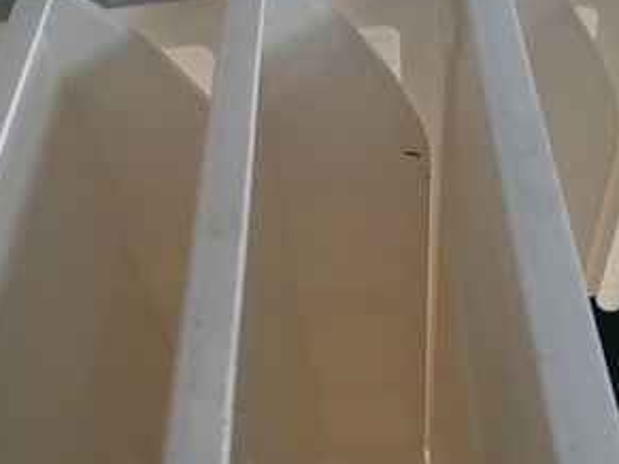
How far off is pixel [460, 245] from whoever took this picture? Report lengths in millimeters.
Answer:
approx. 242 millimetres
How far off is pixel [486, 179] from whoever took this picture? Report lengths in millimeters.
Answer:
approx. 200 millimetres
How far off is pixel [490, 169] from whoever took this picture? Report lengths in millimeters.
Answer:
approx. 197 millimetres
